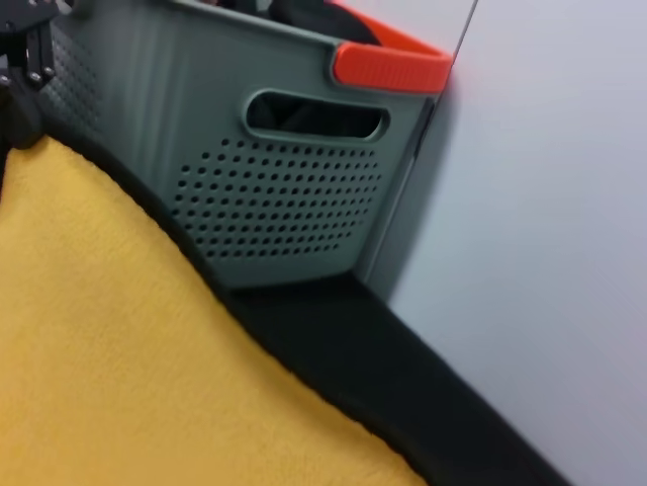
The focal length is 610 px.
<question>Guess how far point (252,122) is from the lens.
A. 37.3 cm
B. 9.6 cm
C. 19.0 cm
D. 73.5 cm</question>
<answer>A.</answer>
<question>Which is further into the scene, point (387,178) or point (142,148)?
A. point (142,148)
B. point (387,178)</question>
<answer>B.</answer>
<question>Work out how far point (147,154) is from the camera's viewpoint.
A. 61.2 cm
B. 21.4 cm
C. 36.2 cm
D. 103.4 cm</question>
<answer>C.</answer>
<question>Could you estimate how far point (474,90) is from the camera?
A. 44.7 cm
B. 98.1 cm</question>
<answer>A.</answer>
